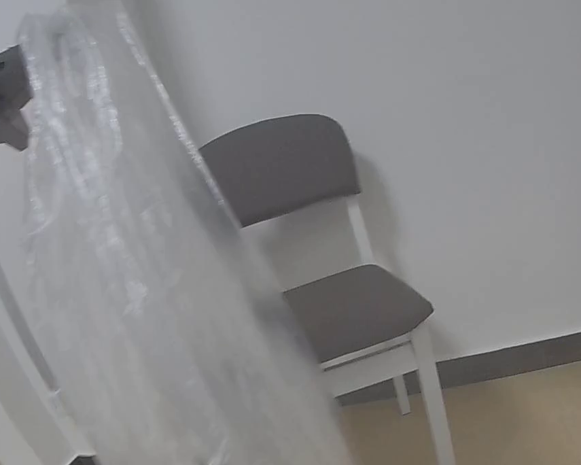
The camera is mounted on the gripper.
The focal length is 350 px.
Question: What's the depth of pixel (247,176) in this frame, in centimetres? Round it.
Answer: 78 cm.

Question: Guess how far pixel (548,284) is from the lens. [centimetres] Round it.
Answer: 74 cm.

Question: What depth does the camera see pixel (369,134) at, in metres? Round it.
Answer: 0.84 m.

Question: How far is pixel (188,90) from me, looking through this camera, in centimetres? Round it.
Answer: 96 cm.

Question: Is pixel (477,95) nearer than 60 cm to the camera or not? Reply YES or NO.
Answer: NO.

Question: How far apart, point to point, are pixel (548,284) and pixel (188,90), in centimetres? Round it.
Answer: 107 cm.

